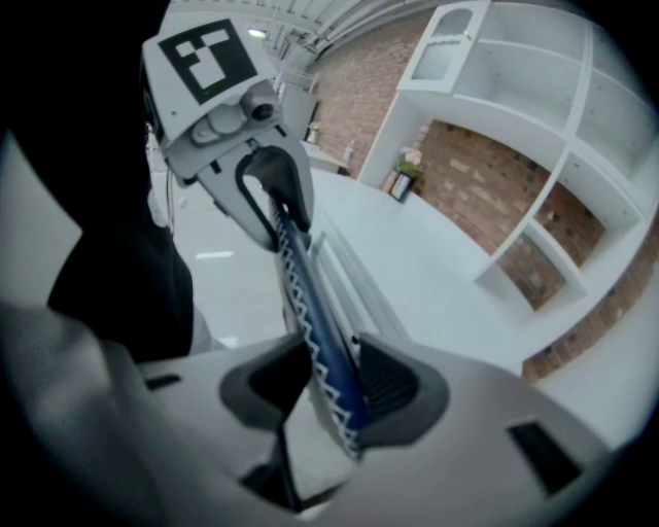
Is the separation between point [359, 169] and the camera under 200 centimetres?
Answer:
Yes
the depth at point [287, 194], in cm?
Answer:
16.1 centimetres
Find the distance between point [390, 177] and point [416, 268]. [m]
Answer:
0.714 metres
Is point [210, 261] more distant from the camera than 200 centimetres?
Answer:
No
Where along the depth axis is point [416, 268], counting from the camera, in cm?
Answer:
32.1 centimetres
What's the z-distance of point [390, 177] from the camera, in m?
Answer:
0.810 metres
